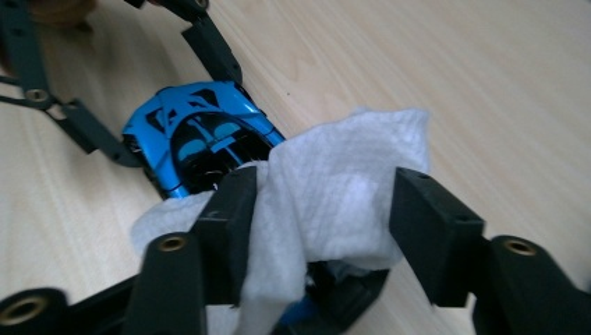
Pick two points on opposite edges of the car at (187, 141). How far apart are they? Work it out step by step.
Actual size ≈ 6.4 cm
Opposite edges: (145, 171), (249, 99)
Size in the image = √((249 − 145)² + (171 − 99)²) = 126 px
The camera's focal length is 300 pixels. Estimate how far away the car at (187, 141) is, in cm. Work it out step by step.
Distance from the camera = focal length × actual size / size in the image = 300 × 6.4 / 126 = 15.2 cm
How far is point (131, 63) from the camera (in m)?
0.20
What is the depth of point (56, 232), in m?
0.14
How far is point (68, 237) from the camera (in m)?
0.14
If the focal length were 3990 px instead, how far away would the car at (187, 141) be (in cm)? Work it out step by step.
Distance from the camera = focal length × actual size / size in the image = 3990 × 6.4 / 126 = 202.7 cm
